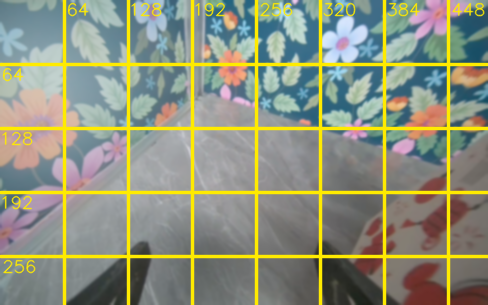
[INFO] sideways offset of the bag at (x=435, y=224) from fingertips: right 7 in
